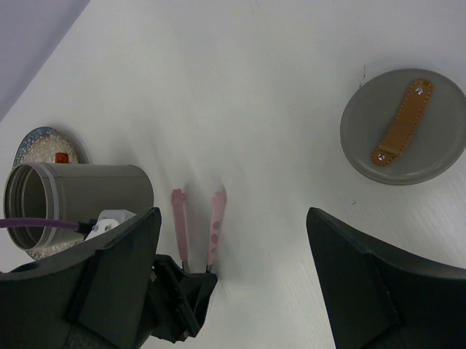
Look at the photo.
Input: As a diptych made by cutting this image in two, which panel shows the lid, right or left?
Output: right
Input: Were the lid exchanged with an item placed at the very middle of the picture, in which direction, left or right, would the lid be carried?
Output: left
